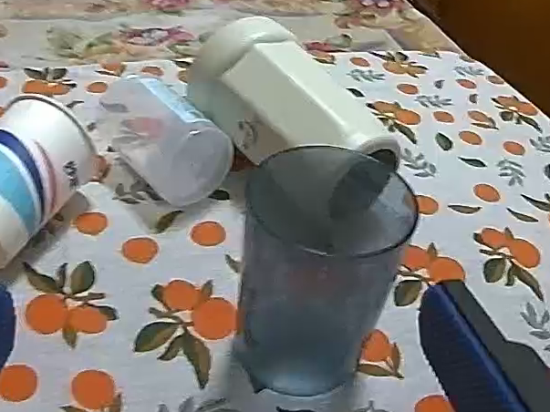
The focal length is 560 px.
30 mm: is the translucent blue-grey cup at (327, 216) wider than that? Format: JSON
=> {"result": true}
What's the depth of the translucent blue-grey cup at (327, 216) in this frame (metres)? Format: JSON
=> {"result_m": 0.197}
